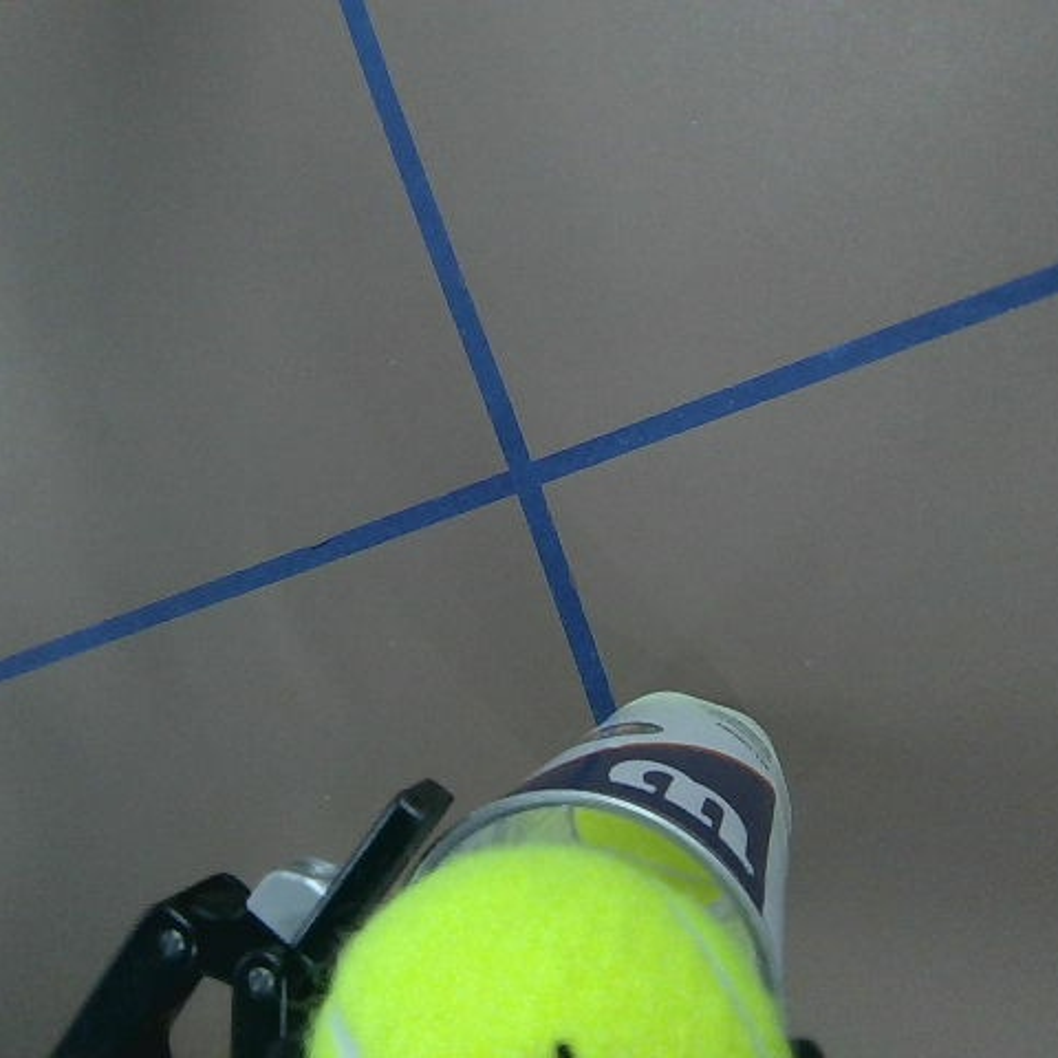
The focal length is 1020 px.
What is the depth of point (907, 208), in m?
0.37
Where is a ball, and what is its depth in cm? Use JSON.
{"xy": [527, 948], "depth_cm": 12.3}
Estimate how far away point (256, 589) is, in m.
0.44
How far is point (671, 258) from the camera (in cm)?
39.1
